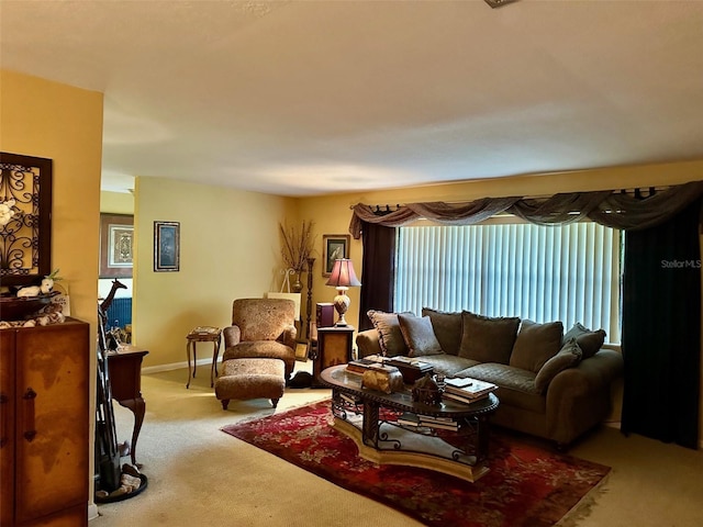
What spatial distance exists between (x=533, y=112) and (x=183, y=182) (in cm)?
453

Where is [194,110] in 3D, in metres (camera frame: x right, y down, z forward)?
(-0.93, -0.91, 2.86)

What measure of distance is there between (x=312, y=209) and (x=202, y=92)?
4.48m

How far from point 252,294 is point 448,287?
9.25 feet

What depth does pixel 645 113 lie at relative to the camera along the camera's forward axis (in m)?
2.68

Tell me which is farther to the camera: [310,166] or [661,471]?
[310,166]

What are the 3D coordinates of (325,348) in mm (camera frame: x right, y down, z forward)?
(-284, 937, 5297)

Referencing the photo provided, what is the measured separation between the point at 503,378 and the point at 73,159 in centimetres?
354

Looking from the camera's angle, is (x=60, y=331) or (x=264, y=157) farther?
(x=264, y=157)

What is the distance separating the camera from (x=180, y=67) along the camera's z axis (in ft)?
7.29

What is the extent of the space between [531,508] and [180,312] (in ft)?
15.2

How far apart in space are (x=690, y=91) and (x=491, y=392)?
2257 mm

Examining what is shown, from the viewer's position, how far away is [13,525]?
83.4 inches

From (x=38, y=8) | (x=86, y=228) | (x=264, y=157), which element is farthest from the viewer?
(x=264, y=157)

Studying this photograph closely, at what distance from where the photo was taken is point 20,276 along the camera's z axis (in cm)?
239

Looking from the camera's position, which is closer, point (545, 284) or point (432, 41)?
point (432, 41)

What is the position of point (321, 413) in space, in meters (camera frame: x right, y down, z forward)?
(-0.28, 1.38, 4.43)

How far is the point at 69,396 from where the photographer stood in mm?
2256

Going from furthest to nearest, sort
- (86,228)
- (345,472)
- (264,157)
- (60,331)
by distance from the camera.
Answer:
(264,157) → (345,472) → (86,228) → (60,331)

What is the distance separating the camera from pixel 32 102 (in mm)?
2406

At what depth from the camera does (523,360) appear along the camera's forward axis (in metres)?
4.42

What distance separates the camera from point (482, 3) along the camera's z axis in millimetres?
1603

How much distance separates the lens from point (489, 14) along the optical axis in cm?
168
